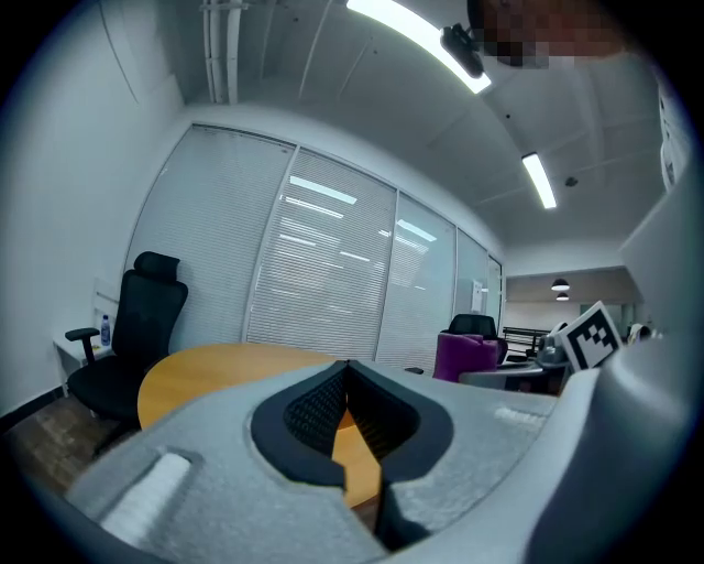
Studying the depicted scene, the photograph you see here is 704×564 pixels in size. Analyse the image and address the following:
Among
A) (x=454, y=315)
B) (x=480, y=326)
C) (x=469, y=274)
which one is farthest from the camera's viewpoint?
(x=469, y=274)

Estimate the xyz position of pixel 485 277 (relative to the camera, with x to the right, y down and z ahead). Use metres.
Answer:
(2.423, -0.058, 2.525)

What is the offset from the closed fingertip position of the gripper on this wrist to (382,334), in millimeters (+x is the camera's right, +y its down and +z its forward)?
(283, 458, 1403)

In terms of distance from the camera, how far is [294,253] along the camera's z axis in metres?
1.249

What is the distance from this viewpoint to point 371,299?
150.1cm

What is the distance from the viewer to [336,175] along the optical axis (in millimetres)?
1438

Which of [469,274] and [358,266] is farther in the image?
[469,274]

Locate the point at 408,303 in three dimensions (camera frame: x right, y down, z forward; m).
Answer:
(0.597, 0.242, 1.670)

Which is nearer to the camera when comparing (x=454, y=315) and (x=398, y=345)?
(x=398, y=345)

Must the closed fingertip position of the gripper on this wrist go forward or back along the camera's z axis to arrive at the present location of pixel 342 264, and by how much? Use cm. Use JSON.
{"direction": "forward", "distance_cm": 129.8}

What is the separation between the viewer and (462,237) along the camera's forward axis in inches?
88.22

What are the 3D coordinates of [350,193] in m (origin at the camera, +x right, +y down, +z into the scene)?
(-0.010, -0.836, 1.488)

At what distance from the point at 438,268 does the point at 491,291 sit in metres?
1.832

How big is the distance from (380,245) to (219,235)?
4.529ft

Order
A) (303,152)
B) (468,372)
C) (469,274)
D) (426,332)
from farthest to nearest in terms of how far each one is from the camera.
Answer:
1. (469,274)
2. (426,332)
3. (303,152)
4. (468,372)

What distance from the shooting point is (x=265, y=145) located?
1.180 meters

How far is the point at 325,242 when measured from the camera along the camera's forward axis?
4.446 ft

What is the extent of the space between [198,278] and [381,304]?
5.022ft

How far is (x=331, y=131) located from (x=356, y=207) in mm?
974

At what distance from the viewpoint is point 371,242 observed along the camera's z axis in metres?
1.540

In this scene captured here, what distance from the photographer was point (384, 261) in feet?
5.206

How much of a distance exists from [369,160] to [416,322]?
1.871 meters

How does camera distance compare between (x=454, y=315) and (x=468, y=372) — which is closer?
(x=468, y=372)

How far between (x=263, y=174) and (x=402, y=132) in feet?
6.858

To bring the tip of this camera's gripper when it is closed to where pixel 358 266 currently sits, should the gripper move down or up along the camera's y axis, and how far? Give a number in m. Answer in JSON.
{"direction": "up", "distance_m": 0.180}

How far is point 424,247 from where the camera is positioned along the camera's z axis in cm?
183.6

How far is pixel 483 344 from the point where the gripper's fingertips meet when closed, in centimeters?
17.3
